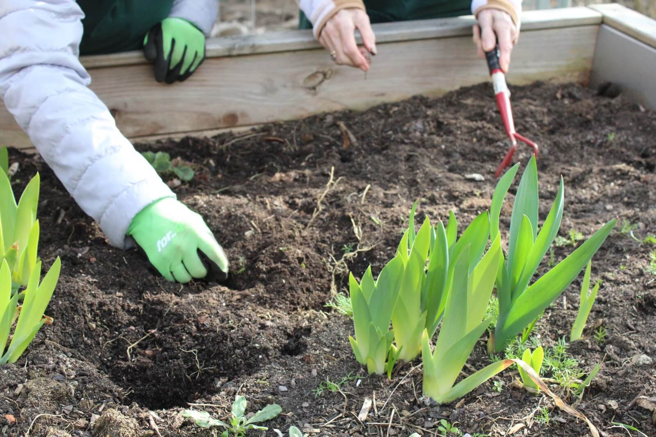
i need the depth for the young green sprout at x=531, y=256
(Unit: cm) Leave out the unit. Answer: 108.9
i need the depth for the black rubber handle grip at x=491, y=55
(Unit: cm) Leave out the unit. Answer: 162.7
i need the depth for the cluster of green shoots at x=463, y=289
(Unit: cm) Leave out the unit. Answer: 102.6
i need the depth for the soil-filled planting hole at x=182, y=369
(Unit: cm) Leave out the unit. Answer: 118.3
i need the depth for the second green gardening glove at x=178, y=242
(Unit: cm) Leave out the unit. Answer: 128.5
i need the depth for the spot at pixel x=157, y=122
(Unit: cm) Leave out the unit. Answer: 168.9
